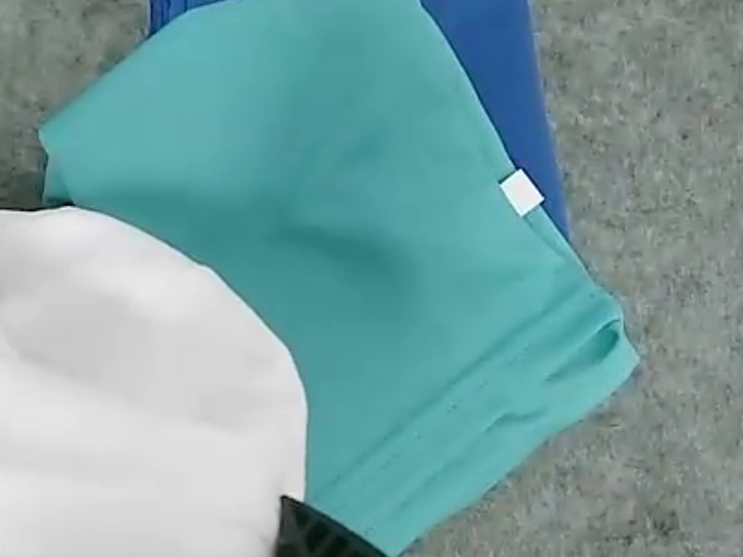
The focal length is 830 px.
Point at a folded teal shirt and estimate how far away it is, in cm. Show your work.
Pixel: (359, 215)
Endpoints: (176, 20), (521, 462)
Apparent size = sqrt((521 - 176)^2 + (462 - 20)^2) = 561 px
True size ≈ 17.2 cm
Depth = focal length * true size / apparent size = 830 * 17.2 / 561 = 25.4 cm
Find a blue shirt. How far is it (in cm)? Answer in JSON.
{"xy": [453, 15], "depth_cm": 29.5}
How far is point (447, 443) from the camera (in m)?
0.261
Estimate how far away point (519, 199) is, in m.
0.281
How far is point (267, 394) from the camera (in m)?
0.145
